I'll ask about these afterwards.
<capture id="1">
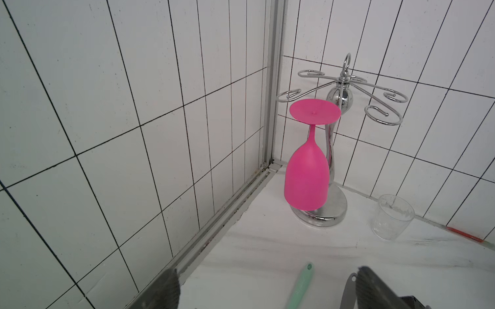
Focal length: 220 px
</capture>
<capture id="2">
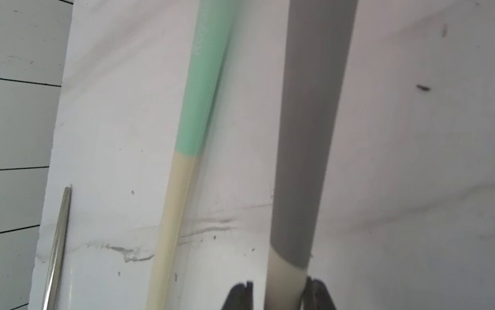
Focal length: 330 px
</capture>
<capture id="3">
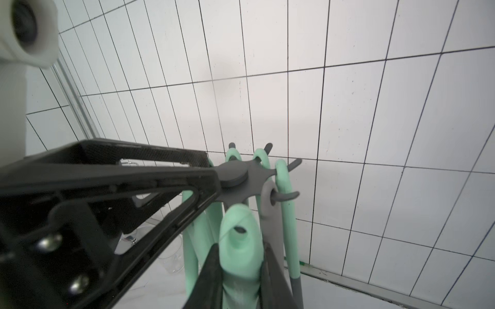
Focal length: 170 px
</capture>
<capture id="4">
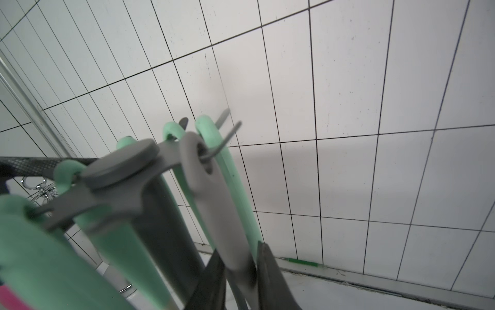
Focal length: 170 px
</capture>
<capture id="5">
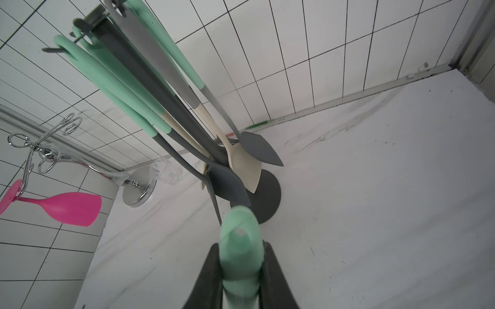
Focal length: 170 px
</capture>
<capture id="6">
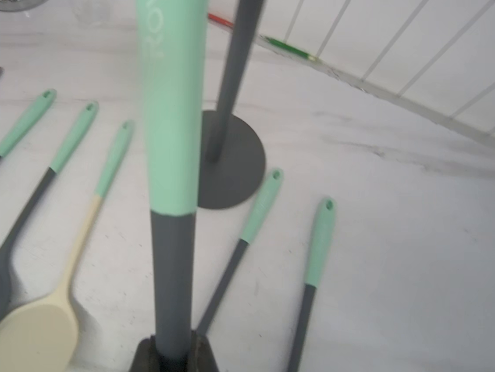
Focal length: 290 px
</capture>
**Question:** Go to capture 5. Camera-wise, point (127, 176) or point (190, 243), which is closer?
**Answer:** point (190, 243)

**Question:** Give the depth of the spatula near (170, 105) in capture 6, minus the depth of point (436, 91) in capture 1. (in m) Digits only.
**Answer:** -0.37

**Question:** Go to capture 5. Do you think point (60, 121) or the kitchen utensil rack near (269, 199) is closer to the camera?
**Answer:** kitchen utensil rack near (269, 199)

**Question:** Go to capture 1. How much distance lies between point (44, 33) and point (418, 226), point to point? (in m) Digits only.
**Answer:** 0.71

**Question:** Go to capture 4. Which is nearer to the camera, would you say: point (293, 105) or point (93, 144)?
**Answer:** point (293, 105)

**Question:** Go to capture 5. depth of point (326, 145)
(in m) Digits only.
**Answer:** 0.43

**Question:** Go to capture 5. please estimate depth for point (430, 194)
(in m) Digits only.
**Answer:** 0.31

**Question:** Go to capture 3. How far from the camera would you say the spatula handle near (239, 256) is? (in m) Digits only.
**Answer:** 0.07

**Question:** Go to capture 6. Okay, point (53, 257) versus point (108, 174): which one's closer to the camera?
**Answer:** point (53, 257)

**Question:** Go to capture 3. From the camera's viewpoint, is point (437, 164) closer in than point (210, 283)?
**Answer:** no

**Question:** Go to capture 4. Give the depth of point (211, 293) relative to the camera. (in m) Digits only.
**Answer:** 0.06

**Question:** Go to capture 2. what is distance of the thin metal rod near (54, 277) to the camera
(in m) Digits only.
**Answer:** 0.27

